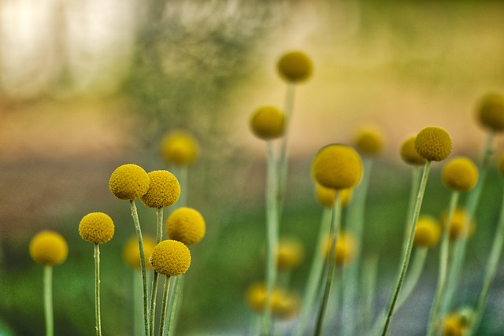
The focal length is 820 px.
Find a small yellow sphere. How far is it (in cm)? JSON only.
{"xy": [337, 167], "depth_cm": 46.1}
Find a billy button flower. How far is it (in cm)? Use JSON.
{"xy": [294, 67], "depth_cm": 65.0}
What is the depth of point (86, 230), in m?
0.455
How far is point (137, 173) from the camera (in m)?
0.437
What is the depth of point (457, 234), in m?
0.649
